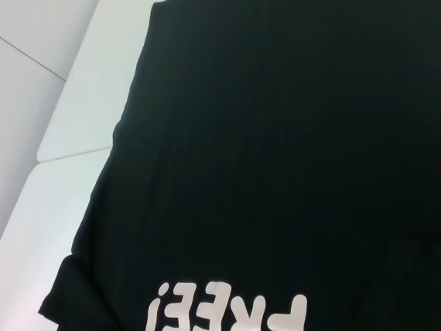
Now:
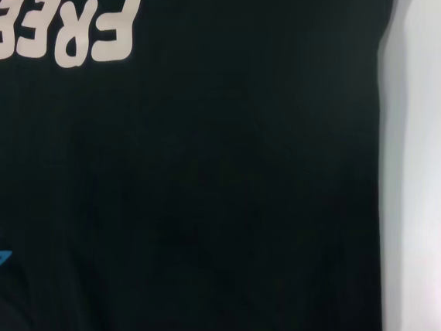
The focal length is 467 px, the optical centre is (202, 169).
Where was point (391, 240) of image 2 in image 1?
out of view
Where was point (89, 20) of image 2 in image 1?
[260, 319]
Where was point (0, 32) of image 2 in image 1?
[176, 319]
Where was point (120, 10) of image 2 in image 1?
[288, 312]
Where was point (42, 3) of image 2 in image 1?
[213, 296]
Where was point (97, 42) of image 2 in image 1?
out of view
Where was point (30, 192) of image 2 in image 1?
out of view
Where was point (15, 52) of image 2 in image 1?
out of view
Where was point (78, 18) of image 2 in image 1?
[249, 315]
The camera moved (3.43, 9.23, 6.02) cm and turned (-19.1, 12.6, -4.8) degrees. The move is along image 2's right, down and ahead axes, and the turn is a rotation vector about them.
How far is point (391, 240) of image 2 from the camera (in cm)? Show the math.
Match in image 1: out of view, so can't triangulate
Depth ≈ 20.3 cm
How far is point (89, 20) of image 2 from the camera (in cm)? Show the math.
Match in image 1: (260, 319)
Lens distortion: small
Corrected for the turn = (260, 319) rotated by (19.1, -12.6, 4.8) degrees = (150, 158)
Parallax in y = 158 − 20 = 138 px
Pixels from centre = 158 − 169 = -11 px
Depth = (focal length × move down − pixels from centre × move ahead) ÷ parallax = (467 × 9.23 − (-11) × 6.02) ÷ 138 = (4310.41 − (-66.22)) ÷ 138 = 4376.63 ÷ 138 = 31.7 cm
